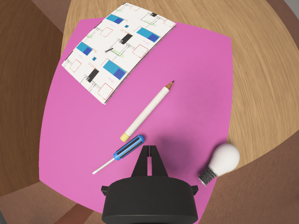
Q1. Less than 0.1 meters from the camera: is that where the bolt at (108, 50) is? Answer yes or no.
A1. No.

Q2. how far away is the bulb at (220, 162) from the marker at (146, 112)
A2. 0.141 meters.

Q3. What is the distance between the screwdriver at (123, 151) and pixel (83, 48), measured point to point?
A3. 0.227 meters.

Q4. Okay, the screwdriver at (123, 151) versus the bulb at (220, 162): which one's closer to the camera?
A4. The bulb.

